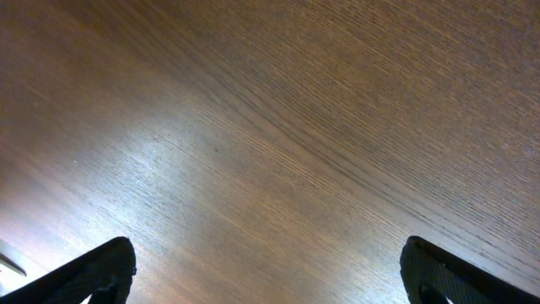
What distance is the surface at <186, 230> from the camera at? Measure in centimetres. 29.8 centimetres
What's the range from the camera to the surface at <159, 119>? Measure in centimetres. 25.9 centimetres
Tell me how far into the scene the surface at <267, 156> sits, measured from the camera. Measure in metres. 0.239 metres
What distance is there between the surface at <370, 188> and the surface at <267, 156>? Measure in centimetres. 8.9 centimetres
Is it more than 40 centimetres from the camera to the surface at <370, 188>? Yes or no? no
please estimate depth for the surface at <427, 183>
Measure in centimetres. 20.8 centimetres
